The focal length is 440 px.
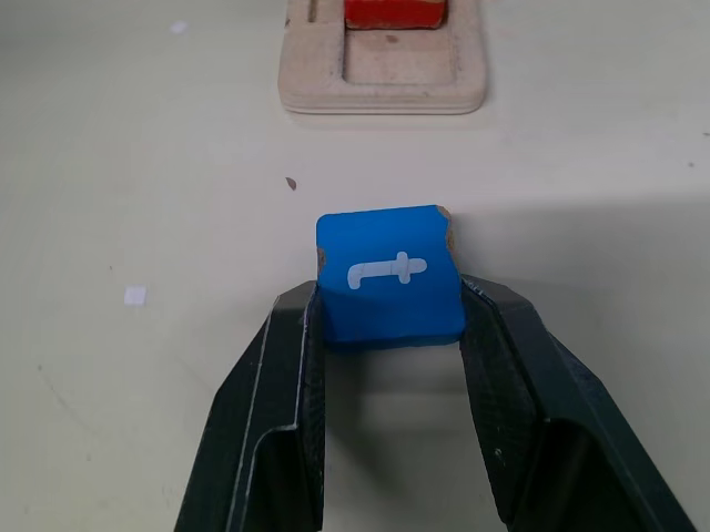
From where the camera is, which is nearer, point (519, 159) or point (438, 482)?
point (438, 482)

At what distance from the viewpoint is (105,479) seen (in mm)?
93

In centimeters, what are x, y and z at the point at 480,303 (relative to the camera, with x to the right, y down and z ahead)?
(2.4, 0.7, 8.1)

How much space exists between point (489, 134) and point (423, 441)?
3.36 inches

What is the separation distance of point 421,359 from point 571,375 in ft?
0.136

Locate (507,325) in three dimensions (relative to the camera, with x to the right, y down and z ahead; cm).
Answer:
(2.6, 1.0, 7.2)

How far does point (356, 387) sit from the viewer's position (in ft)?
0.324

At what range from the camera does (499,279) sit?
0.355 feet

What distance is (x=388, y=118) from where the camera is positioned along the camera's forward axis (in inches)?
5.10

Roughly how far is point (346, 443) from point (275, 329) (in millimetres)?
35

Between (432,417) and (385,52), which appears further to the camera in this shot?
(385,52)

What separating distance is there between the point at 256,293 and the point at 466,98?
0.264 ft

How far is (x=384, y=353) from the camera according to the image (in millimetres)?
102

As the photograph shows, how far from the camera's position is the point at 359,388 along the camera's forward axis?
0.324 ft

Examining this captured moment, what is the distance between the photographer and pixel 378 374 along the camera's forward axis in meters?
0.100

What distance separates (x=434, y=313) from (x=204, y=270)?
6.0 centimetres

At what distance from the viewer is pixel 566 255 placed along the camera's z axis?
0.108 metres

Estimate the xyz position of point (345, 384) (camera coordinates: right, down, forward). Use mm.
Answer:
(-1, 27, 99)

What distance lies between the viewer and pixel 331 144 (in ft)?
0.417

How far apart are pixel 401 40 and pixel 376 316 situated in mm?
94

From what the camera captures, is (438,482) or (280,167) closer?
(438,482)
